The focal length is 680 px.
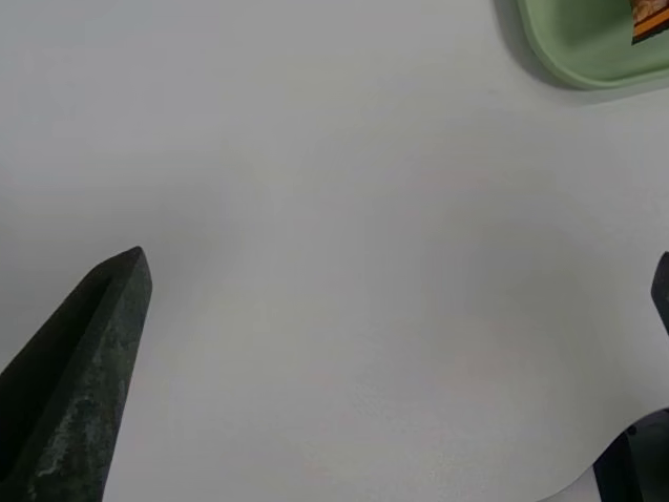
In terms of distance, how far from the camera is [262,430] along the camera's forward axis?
0.277m

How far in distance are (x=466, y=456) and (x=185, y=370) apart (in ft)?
0.407

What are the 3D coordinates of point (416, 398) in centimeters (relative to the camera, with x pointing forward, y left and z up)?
(28.3, -3.5, -6.3)

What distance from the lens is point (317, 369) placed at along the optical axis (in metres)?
0.280

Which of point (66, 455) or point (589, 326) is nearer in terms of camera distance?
point (66, 455)

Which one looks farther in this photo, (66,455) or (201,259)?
(201,259)

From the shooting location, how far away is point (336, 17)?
0.939 feet

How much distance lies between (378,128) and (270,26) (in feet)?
0.198

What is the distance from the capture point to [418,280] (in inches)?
11.21

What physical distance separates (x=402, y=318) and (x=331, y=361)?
3.5cm

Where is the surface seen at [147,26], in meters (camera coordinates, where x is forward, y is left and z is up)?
(0.280, 0.075, 0.090)

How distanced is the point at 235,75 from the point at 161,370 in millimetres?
124

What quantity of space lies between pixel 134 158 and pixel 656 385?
24.4cm

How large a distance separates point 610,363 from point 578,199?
2.89 inches

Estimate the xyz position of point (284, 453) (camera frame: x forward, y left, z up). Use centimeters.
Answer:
(27.7, 2.1, -8.4)

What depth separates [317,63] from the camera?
28.5 centimetres

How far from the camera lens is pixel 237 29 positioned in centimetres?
28.3

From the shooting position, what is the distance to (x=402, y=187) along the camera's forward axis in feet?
0.938

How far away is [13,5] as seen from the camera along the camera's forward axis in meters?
0.276

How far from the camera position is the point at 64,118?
276 millimetres

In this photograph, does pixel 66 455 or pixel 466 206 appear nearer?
pixel 66 455
